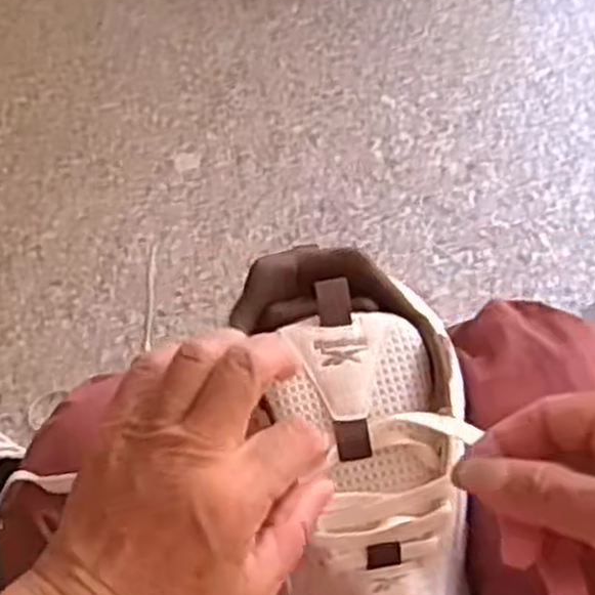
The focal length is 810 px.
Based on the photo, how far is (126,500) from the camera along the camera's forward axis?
11.76 inches

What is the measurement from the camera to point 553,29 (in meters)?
1.164

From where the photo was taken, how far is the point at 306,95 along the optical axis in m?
1.094

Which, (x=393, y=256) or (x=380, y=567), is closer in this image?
(x=380, y=567)

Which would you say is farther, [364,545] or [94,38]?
[94,38]

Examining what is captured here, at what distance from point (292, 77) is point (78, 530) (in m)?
0.900

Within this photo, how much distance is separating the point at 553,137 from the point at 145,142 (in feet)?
1.722

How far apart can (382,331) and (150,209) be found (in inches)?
26.00

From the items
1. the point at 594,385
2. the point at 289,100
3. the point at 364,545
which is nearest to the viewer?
the point at 364,545

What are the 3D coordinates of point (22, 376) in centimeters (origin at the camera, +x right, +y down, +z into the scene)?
(-30.7, 8.8, 88.7)

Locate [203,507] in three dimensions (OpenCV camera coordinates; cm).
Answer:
(-3.4, 7.4, 28.9)

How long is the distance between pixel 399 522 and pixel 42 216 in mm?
750

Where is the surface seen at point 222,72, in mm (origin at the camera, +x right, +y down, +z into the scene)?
(-104, -314, 1112)

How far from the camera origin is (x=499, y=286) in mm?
943

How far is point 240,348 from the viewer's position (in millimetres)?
307

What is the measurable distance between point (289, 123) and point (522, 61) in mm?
337

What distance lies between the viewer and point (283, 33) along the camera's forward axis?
45.27 inches

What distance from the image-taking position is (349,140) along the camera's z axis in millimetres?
1053

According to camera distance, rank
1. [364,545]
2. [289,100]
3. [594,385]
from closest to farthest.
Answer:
1. [364,545]
2. [594,385]
3. [289,100]

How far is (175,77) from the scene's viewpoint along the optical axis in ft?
3.617

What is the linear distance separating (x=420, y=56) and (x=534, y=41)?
164 millimetres

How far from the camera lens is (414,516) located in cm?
36.9
